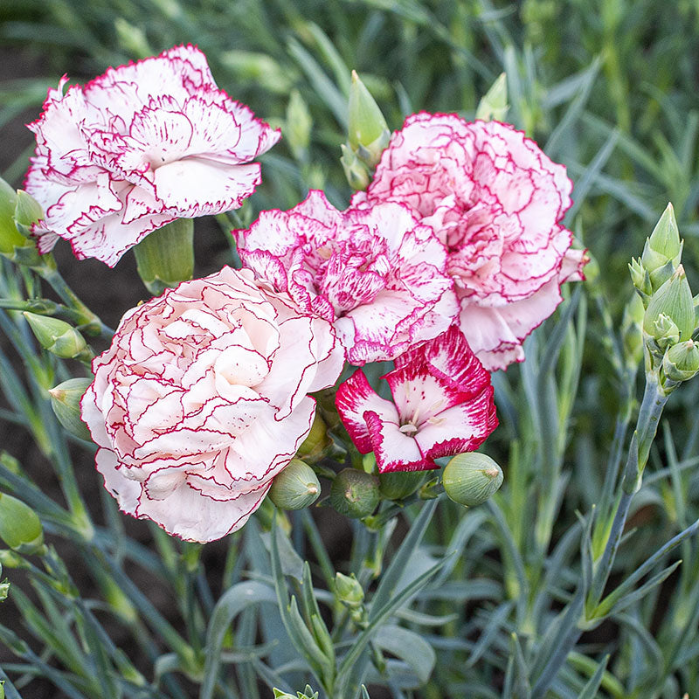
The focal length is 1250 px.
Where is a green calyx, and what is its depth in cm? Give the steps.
Position in the image: (471, 478)
Opposite edges: (444, 485), (501, 471)
Size in the image = √((501 − 444)² + (485 − 471)²) = 59 px
Real size ≈ 1.4 cm
Depth = focal length × real size / size in the image = 1250 × 1.4 / 59 = 29.7 cm
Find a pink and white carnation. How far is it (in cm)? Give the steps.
Position in the image: (207, 401)
Opposite edges: (131, 514), (278, 294)
Size in the image = √((278 − 131)² + (514 − 294)²) = 265 px
Real size ≈ 5.8 cm
Depth = focal length × real size / size in the image = 1250 × 5.8 / 265 = 27.4 cm
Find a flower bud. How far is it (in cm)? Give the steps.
Position in the image: (365, 124)
Opposite edges: (355, 71), (374, 166)
Size in the image = √((374 − 355)² + (166 − 71)²) = 97 px
Real size ≈ 2.6 cm
Depth = focal length × real size / size in the image = 1250 × 2.6 / 97 = 33.5 cm
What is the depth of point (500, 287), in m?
0.306
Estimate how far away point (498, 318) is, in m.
0.311
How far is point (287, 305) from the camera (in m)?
0.281
